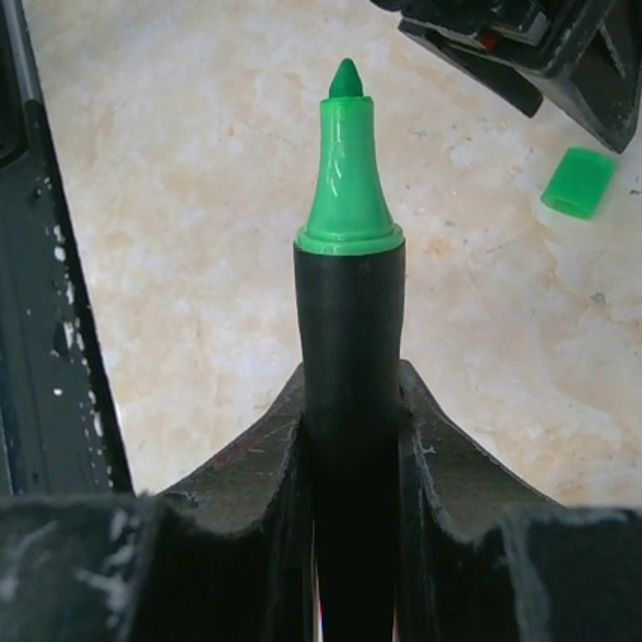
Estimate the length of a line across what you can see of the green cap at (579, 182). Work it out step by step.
True size ≈ 2.6 cm
Endpoints: (554, 170), (603, 194)
Size in pixels = √((603 − 554)² + (194 − 170)²) = 55 px
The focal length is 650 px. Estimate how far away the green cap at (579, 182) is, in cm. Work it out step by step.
Depth = focal length × true size ÷ size in pixels = 650 × 2.6 ÷ 55 = 30.7 cm
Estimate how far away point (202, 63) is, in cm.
44.7
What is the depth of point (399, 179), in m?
0.36
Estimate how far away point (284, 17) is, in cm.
43.5
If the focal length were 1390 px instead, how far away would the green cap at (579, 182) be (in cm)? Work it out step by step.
Depth = focal length × true size ÷ size in pixels = 1390 × 2.6 ÷ 55 = 65.7 cm
